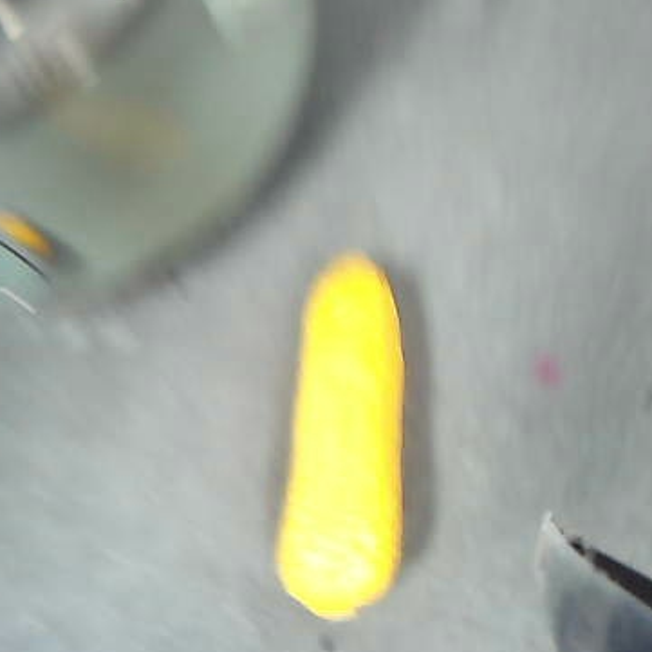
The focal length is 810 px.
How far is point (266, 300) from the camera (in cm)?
34.6
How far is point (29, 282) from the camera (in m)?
0.298
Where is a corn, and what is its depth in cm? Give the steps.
Pixel: (345, 398)
Edge pixels: (331, 619), (370, 261)
Apparent size = √((370 - 331)² + (619 - 261)²) = 360 px
Actual size ≈ 13.7 cm
Distance from the camera = focal length × actual size / apparent size = 810 × 13.7 / 360 = 30.8 cm
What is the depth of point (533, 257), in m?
0.321
